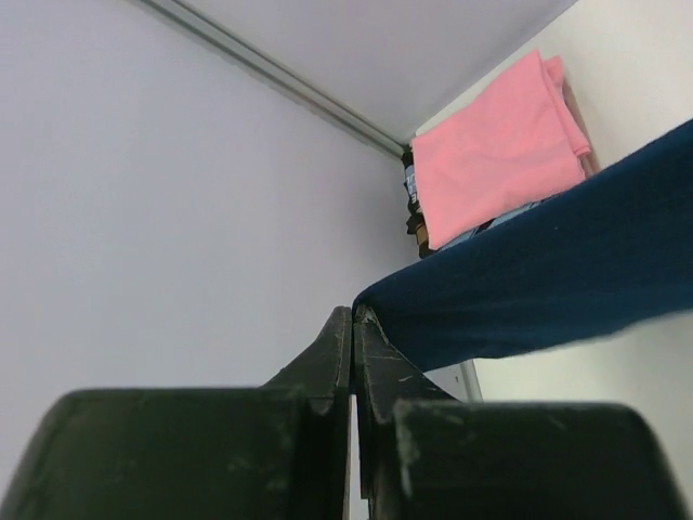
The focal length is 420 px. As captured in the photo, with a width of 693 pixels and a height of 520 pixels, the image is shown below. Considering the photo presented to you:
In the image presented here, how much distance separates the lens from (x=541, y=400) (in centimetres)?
3.3

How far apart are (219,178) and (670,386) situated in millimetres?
528

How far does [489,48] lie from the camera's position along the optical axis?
680 millimetres

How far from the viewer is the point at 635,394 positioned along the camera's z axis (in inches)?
17.08

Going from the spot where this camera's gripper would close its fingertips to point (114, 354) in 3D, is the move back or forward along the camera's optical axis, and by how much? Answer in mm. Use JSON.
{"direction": "forward", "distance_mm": 187}

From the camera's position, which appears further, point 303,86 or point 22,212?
point 303,86

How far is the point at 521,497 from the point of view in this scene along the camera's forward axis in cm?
2.9

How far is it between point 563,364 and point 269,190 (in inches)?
16.47

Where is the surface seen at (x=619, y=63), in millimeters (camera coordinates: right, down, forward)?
(345, -254, 539)

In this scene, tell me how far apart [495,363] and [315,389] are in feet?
1.745

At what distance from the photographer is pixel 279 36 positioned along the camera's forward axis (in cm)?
62.2

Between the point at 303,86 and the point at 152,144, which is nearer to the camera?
the point at 152,144

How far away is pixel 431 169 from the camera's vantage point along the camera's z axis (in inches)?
24.69

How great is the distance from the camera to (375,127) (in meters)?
0.791

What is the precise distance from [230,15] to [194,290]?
0.412m

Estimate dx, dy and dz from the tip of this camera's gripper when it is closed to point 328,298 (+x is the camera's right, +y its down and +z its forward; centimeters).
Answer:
(-3.0, 2.8, 38.4)

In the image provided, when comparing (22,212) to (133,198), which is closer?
(22,212)

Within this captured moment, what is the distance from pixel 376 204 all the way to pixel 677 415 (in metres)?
0.477

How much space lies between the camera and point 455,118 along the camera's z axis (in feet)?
2.070

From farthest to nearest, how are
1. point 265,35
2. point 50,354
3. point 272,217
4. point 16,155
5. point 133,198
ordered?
point 265,35 → point 272,217 → point 133,198 → point 16,155 → point 50,354

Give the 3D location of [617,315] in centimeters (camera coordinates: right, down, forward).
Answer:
(12.9, 2.7, 20.3)

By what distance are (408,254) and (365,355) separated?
62.3cm

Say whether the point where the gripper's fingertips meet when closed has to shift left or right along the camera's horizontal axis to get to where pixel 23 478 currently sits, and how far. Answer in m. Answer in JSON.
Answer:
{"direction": "left", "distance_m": 0.025}

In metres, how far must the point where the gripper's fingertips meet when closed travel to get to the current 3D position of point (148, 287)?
0.295

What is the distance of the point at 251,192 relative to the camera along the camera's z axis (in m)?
0.523

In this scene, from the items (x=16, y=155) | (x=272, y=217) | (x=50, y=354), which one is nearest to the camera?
(x=50, y=354)

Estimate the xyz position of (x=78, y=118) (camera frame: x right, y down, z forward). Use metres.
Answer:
(-0.264, -0.137, 0.404)
